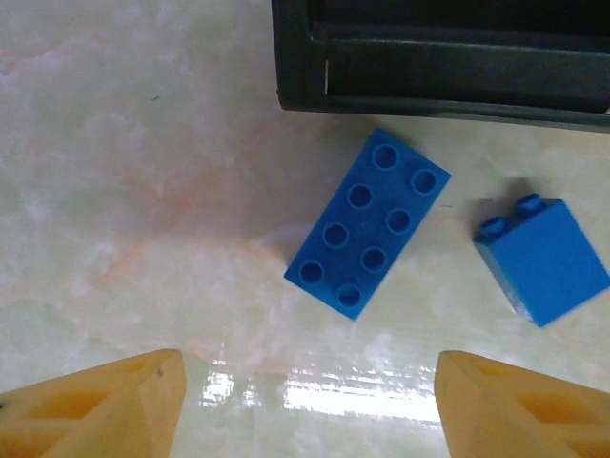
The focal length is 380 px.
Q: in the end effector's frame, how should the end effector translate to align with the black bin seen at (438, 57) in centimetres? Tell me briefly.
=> About 3.6 cm right and 6.3 cm up.
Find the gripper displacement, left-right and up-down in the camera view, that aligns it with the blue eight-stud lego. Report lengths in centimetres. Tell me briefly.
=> Adjust 2.0 cm right and 0.8 cm up.
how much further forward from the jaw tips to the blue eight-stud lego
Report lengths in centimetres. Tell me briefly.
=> Still 5.0 cm.
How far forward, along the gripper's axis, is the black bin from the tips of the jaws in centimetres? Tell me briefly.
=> 4.9 cm in the pointing direction.
